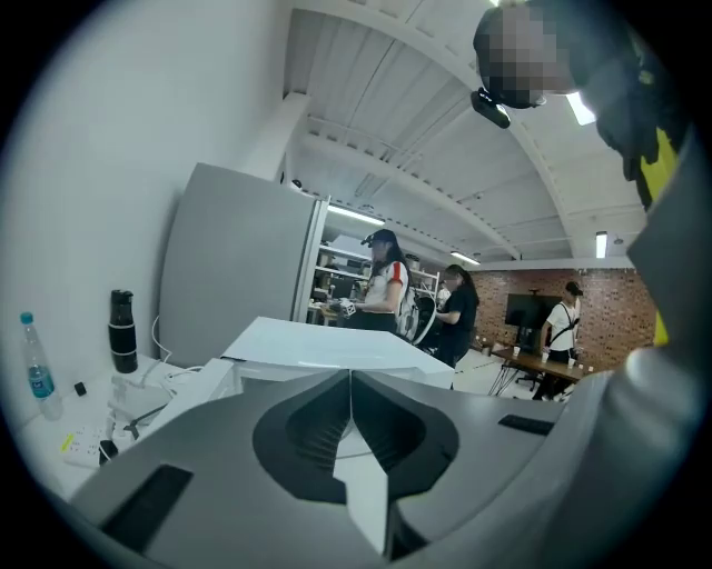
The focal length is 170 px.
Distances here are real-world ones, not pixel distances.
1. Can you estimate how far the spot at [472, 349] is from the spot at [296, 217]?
Approx. 5.50 m
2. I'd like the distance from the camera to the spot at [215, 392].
Approx. 0.13 m
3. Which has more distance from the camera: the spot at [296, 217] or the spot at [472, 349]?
The spot at [472, 349]
